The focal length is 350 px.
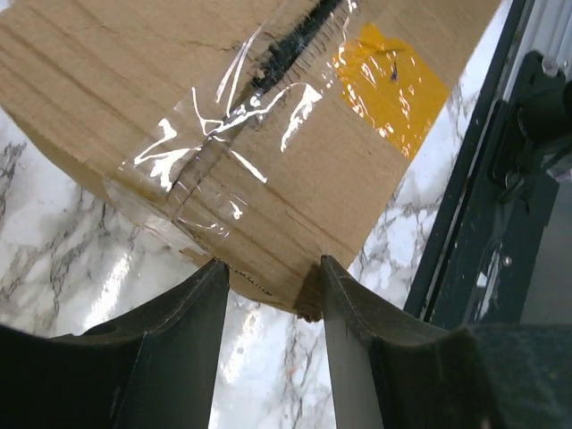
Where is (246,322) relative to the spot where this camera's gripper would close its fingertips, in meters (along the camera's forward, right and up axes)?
(0.167, -0.032, -0.075)

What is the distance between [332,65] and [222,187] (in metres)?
0.078

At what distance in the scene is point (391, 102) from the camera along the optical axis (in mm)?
170

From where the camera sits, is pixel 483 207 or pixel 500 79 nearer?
pixel 483 207

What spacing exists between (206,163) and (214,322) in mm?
61

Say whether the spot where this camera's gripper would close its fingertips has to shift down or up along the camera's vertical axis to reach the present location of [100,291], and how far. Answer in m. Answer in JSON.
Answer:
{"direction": "down", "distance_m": 0.040}

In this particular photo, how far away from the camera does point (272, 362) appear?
12.63 inches

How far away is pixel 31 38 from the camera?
12.4 centimetres

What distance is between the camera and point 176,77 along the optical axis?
0.454 feet

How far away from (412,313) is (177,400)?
34.4 centimetres

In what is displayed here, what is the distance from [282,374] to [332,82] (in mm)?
264

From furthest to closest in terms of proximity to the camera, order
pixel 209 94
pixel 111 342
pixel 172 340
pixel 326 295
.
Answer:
1. pixel 209 94
2. pixel 326 295
3. pixel 172 340
4. pixel 111 342

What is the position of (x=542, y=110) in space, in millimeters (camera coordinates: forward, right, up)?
(412, 303, 129)

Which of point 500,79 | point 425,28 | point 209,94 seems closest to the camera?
point 209,94

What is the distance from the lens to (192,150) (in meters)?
0.138

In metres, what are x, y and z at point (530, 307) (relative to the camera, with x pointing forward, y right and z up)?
(0.428, 0.299, -0.110)

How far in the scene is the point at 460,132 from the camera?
16.47 inches

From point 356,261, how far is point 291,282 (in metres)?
0.222

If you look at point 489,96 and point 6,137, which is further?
point 489,96

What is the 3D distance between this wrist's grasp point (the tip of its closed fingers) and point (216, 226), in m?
0.029

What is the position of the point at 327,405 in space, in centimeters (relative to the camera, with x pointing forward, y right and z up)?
(33.5, 3.8, -18.0)

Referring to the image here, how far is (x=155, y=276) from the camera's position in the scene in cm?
29.4

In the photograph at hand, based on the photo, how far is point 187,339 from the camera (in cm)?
8.7

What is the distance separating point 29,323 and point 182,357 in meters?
0.252

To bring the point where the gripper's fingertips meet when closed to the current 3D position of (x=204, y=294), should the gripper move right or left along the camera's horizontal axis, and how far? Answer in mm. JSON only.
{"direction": "left", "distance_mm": 19}

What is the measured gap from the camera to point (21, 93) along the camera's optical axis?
12.1 cm
